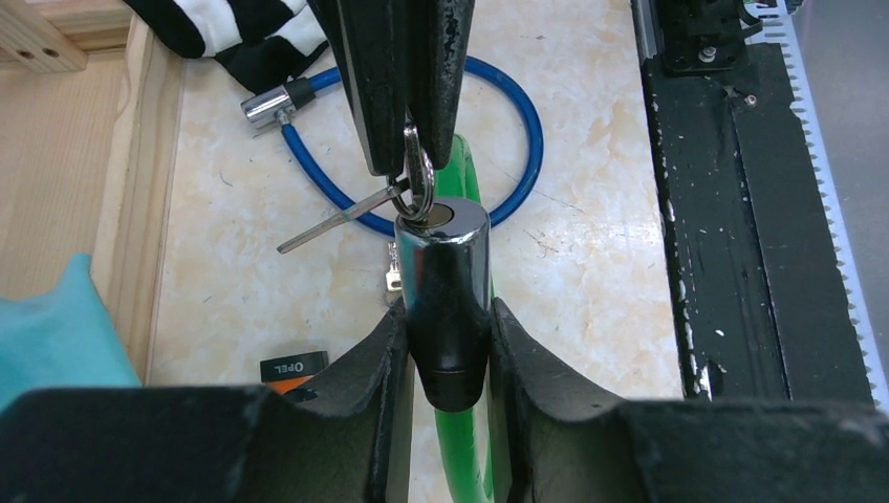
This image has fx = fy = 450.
Input: Before I do anything, I need to know how wide the cylinder near (442, 243) is. Report lengths in centimetres. Digits only.
Output: 2
Input: How far away from the viewer does the cylinder near (442, 243) sit? Report lengths in centimetres. Digits only.
Output: 9
Input: From this vantage point, how far off is the black-and-white striped cloth? Report lengths in centimetres. Digits only.
Output: 41
